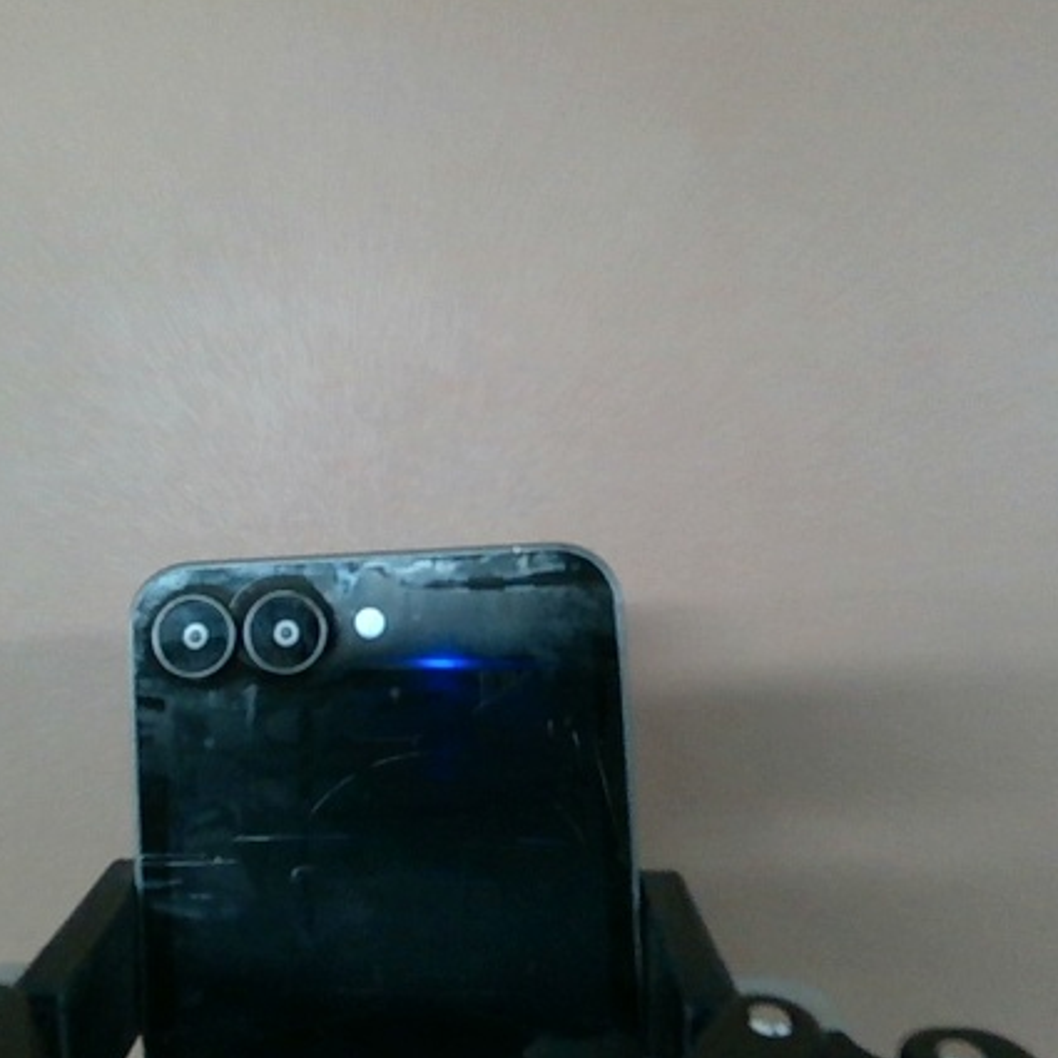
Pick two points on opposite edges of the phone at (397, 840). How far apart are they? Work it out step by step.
Physical size ≈ 7.2 cm
Edge pixels: (139, 853), (632, 830)
Size in the image = √((632 − 139)² + (853 − 830)²) = 494 px
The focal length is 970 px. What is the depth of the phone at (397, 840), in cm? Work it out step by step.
Distance from the camera = focal length × physical size / size in the image = 970 × 7.2 / 494 = 14.1 cm
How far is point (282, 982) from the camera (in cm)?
13.8
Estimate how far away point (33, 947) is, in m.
0.225
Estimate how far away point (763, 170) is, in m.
0.225
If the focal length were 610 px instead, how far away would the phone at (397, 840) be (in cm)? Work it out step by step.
Distance from the camera = focal length × physical size / size in the image = 610 × 7.2 / 494 = 8.9 cm
